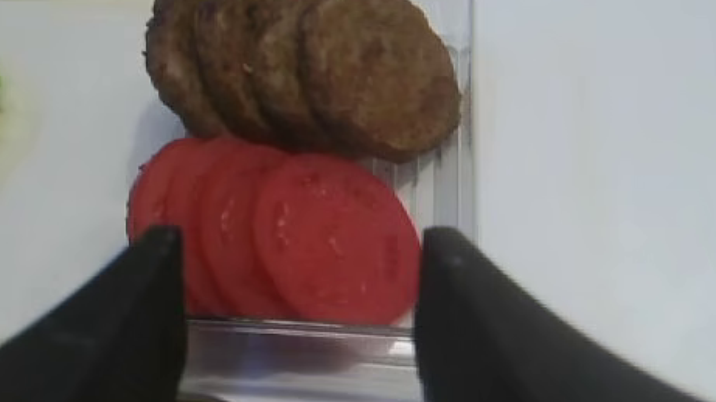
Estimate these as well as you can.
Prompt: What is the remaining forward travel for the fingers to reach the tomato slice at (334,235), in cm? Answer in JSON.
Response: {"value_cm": 19.0}

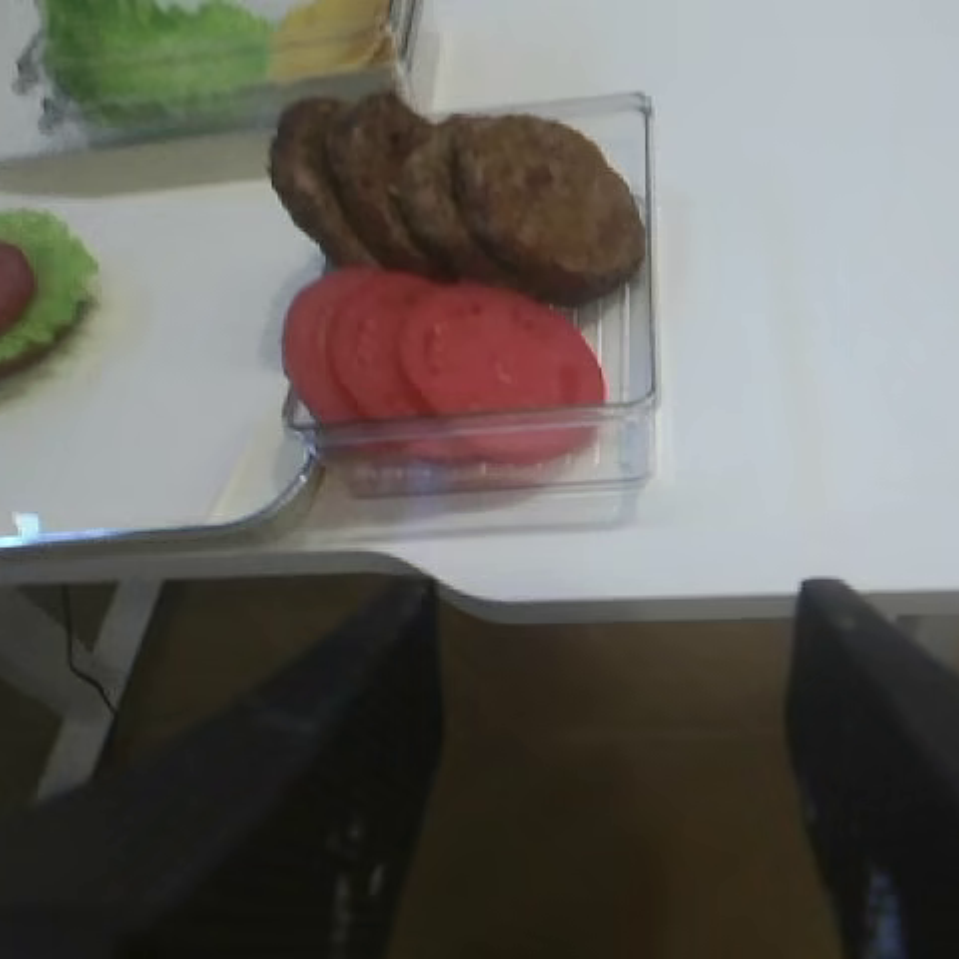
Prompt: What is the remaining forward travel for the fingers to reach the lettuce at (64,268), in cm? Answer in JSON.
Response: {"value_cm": 34.9}

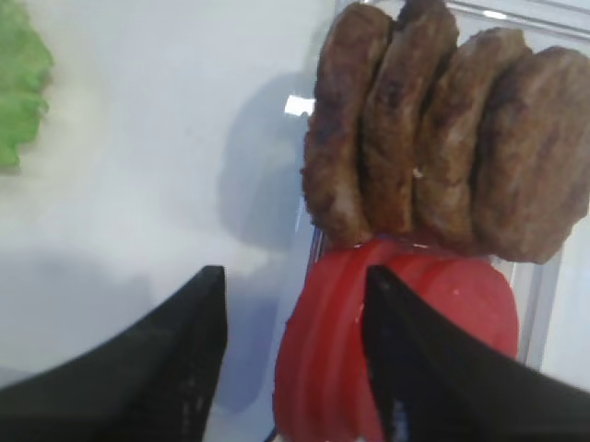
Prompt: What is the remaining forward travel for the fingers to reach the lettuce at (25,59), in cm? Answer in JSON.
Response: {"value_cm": 10.0}

